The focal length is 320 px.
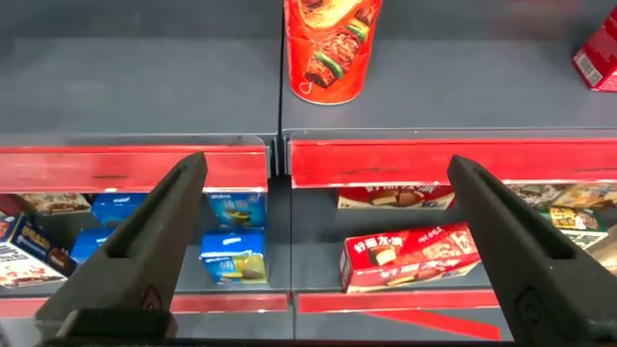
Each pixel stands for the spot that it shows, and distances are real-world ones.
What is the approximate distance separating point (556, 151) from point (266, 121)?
0.24 m

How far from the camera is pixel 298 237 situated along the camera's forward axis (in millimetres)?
630

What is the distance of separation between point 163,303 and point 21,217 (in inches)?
22.43

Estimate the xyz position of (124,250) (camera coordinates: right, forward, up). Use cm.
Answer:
(-4.7, 8.1, -2.0)

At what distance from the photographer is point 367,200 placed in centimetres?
64.6

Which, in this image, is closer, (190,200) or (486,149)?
(190,200)

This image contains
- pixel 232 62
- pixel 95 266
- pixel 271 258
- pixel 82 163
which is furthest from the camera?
pixel 271 258

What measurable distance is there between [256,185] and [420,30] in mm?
240

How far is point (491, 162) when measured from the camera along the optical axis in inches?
10.08

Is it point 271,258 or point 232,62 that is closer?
point 232,62

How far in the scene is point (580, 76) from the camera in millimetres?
288

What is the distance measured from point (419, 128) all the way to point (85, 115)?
0.28m

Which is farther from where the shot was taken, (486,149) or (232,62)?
(232,62)

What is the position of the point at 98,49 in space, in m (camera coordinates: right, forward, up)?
(-0.210, 0.316, 0.125)

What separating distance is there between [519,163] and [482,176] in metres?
0.19

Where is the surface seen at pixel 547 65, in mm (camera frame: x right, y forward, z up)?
(229, 297, 103)

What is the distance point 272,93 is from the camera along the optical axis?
0.28m

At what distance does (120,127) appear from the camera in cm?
25.3

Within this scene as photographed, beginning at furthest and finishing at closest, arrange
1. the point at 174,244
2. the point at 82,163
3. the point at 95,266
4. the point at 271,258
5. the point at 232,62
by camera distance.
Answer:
the point at 271,258 > the point at 232,62 > the point at 82,163 > the point at 174,244 > the point at 95,266

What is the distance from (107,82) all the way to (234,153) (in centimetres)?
14.9

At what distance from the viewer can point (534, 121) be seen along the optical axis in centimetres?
25.4

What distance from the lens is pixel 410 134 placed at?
0.25 m

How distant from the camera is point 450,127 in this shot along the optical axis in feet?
0.83
